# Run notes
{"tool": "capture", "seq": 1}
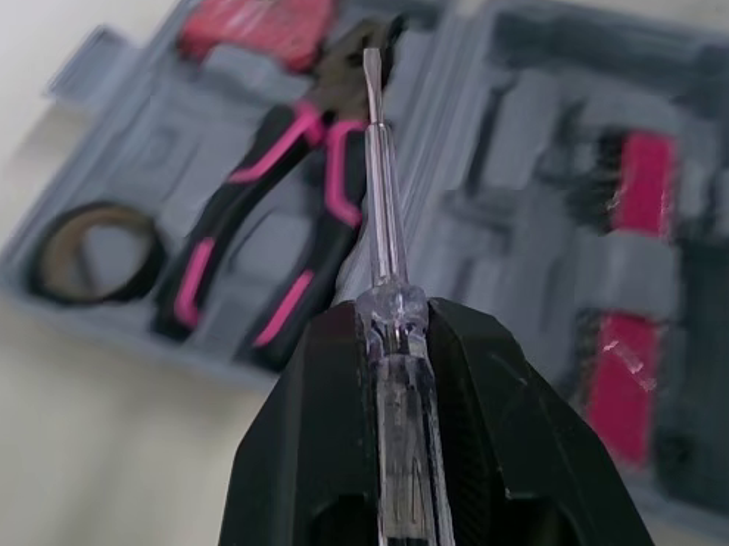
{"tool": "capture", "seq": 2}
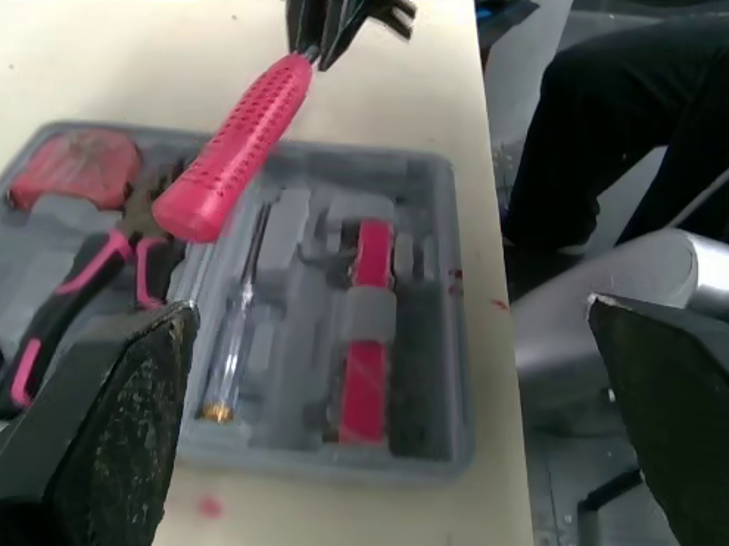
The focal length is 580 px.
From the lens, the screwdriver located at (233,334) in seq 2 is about 24.5 cm away.
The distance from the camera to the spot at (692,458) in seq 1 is 16.7 cm.
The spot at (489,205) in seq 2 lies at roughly 33.2 cm from the camera.
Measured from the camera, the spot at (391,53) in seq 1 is 23.2 cm away.
